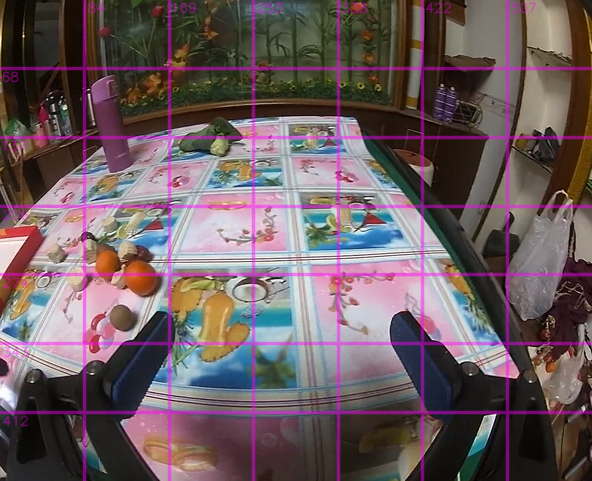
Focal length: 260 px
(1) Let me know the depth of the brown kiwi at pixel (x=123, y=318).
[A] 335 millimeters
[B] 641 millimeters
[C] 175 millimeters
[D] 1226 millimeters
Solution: [C]
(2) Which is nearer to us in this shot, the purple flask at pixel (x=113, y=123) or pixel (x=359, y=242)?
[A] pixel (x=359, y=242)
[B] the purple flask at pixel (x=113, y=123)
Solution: [A]
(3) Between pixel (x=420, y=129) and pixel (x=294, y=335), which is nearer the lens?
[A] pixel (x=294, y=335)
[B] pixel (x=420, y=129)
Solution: [A]
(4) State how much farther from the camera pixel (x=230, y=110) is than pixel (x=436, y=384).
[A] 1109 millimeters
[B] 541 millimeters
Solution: [A]
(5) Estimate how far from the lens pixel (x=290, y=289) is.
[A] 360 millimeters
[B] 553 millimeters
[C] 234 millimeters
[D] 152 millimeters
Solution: [C]
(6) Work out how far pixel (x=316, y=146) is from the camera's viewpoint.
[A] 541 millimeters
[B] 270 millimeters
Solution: [A]
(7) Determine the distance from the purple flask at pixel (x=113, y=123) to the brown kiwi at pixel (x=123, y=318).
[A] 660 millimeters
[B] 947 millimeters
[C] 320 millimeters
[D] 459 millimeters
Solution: [D]
